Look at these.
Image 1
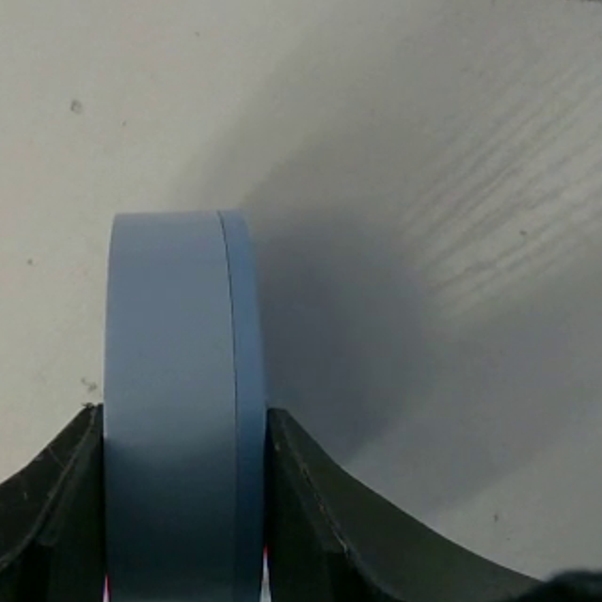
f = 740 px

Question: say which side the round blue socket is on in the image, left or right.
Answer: left

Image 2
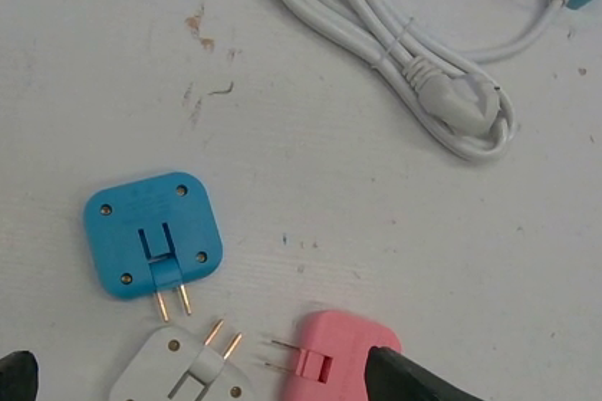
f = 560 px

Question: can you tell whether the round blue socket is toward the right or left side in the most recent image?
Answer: left

